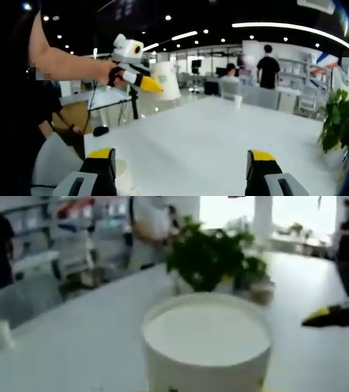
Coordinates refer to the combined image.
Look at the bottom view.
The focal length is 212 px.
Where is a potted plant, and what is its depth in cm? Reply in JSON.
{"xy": [210, 257], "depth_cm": 69.1}
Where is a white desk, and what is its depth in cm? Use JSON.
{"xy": [38, 387], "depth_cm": 38.5}
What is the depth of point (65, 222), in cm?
387.7
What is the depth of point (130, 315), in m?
0.74
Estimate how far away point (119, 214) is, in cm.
476.1
